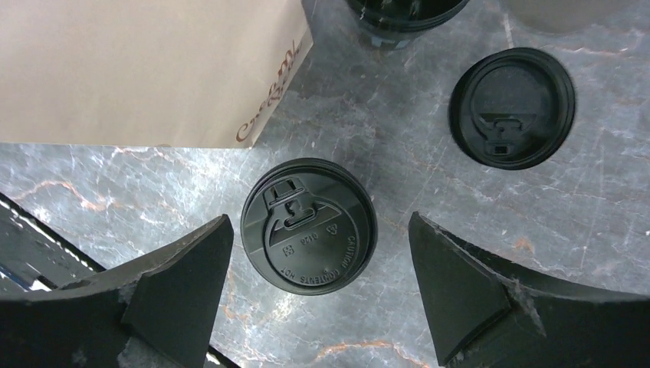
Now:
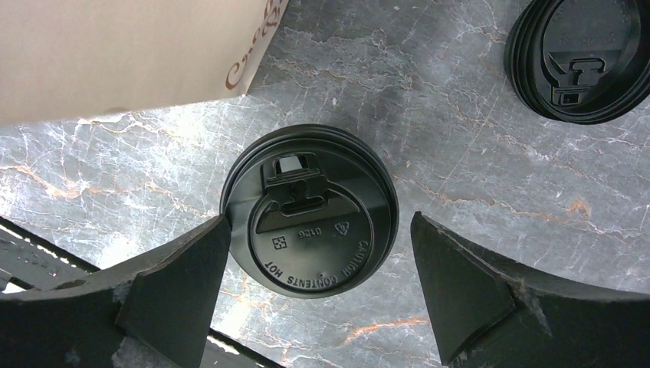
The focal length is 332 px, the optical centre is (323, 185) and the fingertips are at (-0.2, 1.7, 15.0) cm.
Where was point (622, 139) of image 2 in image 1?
[554, 186]
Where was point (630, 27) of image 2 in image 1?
[540, 98]
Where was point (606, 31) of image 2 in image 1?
[521, 100]
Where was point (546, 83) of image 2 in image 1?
[479, 136]
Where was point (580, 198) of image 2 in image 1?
[523, 236]
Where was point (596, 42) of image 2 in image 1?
[514, 108]
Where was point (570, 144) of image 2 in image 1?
[510, 189]
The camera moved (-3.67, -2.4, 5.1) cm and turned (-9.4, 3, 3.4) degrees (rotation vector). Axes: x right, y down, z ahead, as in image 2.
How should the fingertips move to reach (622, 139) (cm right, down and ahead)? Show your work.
In image 1: (554, 186)
Lens distortion: small
With the camera's turn undone = (554, 186) rotated by (9.4, -3, -3.4) degrees = (531, 119)
Disparity in x = 531 - 622 = -91 px
Pixels from centre = 531 - 323 = 208 px
Depth = (focal length * move right - pixels from centre * move ahead) / disparity = (332 * (-3.67) - 208 * 5.1) / (-91) = (-1218.44 - 1060.8) / (-91) = -2279.24 / (-91) = 25.0 cm
Right of the camera: about 22.8 cm
Down from the camera: about -3.5 cm
From the fingertips = (right, down, depth) - fingertips = (22.8, -3.5, 25.0) - (-0.2, 1.7, 15.0) = (23.0, -5.2, 10.0) cm
Between the fingers? no
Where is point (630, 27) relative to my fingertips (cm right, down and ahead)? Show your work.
In image 1: (540, 98)
Lens distortion: small
With the camera's turn undone = (540, 98) rotated by (9.4, -3, -3.4) degrees = (521, 28)
Disparity in x = 521 - 630 = -109 px
Pixels from centre = 521 - 323 = 198 px
Depth = (focal length * move right - pixels from centre * move ahead) / disparity = (332 * (-3.67) - 198 * 5.1) / (-109) = (-1218.44 - 1009.8) / (-109) = -2228.24 / (-109) = 20.4 cm
Right of the camera = (x - centre x) * depth / focal length = (630 - 323) * 20.4 / 332 = 18.9 cm
Down from the camera = (y - centre y) * depth / focal length = (27 - 185) * 20.4 / 332 = -9.7 cm
From the fingertips = (right, down, depth) - fingertips = (18.9, -9.7, 20.4) - (-0.2, 1.7, 15.0) = (19.1, -11.4, 5.4) cm
Between the fingers? no
